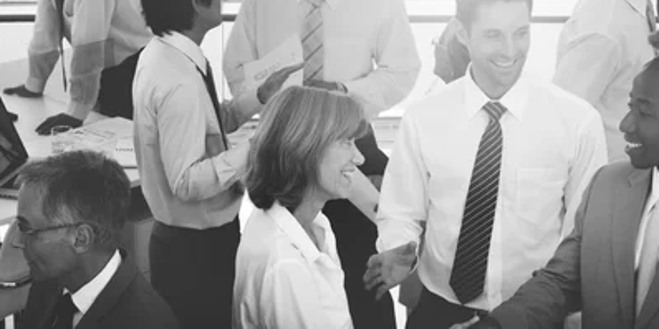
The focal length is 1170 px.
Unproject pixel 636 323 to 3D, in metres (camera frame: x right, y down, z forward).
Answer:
(0.57, 0.30, 2.18)

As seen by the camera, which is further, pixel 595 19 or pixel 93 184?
pixel 595 19

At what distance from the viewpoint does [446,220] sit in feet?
8.90

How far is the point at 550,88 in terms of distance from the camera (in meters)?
2.70

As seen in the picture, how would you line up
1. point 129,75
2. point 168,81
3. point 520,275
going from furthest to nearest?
point 129,75 > point 168,81 > point 520,275

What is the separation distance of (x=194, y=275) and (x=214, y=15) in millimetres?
771

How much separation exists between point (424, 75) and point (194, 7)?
711 centimetres

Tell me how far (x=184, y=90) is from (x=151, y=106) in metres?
0.11

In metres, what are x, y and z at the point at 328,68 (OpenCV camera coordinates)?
(0.00, -0.33, 4.02)

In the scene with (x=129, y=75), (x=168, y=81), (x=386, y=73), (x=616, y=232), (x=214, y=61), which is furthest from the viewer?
(x=214, y=61)

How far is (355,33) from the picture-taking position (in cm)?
399

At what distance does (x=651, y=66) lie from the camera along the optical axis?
223 cm

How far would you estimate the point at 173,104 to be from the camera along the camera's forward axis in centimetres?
325

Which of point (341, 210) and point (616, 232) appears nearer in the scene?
point (616, 232)

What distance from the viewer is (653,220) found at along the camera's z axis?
225 cm

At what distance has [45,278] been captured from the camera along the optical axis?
2.38 metres

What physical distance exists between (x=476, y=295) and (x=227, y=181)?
2.98 feet

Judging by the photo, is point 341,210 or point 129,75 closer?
point 341,210

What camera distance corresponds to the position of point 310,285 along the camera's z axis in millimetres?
2248

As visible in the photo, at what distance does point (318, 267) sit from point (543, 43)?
7179 mm

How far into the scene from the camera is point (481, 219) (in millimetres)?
2667

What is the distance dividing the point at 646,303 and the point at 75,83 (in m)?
3.36

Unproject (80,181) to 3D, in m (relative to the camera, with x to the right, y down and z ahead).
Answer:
(-0.51, 0.03, 2.38)
